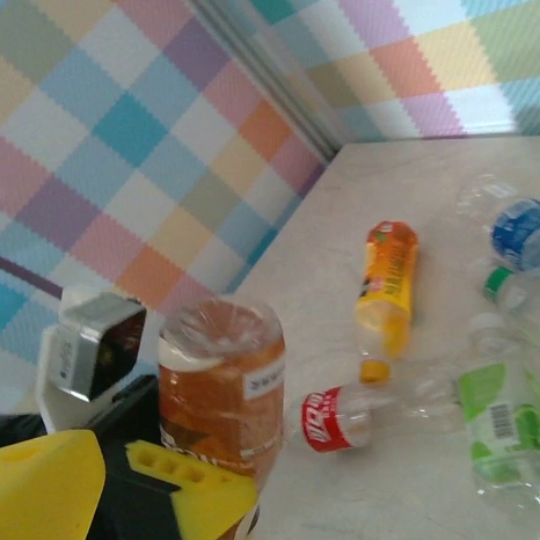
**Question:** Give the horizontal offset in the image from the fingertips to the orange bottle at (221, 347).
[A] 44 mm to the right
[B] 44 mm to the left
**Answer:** [B]

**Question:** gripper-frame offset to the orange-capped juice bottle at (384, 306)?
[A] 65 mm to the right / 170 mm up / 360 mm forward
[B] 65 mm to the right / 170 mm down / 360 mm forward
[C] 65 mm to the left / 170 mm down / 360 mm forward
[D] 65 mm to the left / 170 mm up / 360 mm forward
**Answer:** [B]

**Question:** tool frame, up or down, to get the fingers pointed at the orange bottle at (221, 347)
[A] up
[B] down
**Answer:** [B]

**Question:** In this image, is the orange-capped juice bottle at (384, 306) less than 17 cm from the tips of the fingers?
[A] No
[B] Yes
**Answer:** [A]

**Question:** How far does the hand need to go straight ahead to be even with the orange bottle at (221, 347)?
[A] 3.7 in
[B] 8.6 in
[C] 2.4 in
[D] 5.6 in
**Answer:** [A]

